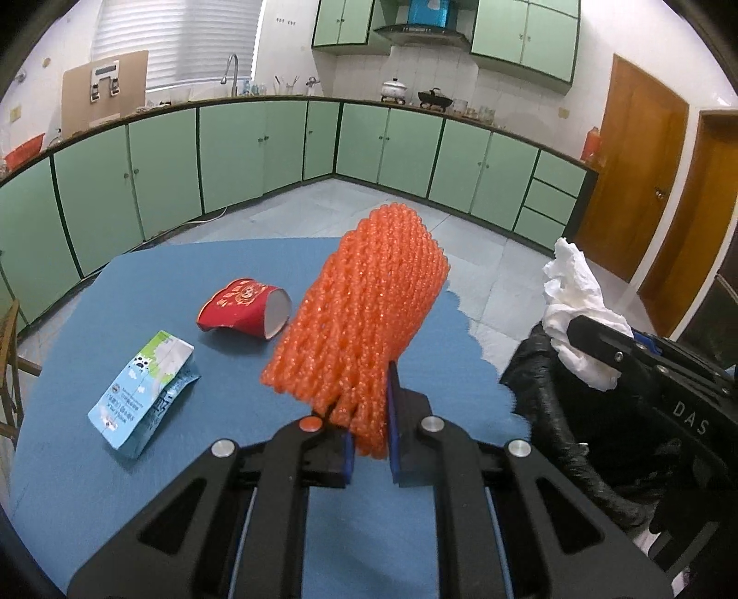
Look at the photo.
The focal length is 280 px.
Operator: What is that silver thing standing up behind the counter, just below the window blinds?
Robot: It is a curved kitchen faucet.
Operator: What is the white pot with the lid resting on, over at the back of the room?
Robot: The white pot is on the counter, next to a dark pan.
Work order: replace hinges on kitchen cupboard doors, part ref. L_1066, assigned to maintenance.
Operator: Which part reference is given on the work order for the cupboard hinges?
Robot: The part reference is L_1066.
Operator: The blue mat at pixel column 230, row 267 farther than the flattened blue-and-white milk carton at pixel column 142, row 392 by? Measure in centimetres. Just the number.
Robot: 18.6
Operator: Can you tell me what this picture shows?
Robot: Black robot grippers are at work in a kitchen with green cabinets, one holding a bumpy orange item over a blue-covered table with litter on it and another holding something white and crumpled by a black-lined bin.
Operator: If I'm looking through this camera, how far away is the red paper cup at pixel column 244, row 308? Measure in centimetres. Just the number.
Robot: 24.1
